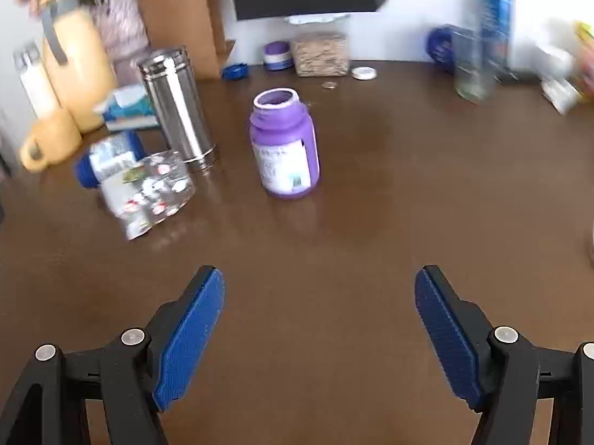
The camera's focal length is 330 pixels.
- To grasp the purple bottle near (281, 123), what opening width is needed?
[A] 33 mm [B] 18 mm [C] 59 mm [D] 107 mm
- C
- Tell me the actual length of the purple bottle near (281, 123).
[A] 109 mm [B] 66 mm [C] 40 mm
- A
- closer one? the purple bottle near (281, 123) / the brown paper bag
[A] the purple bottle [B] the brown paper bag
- A
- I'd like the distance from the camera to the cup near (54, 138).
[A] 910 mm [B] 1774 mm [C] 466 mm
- C
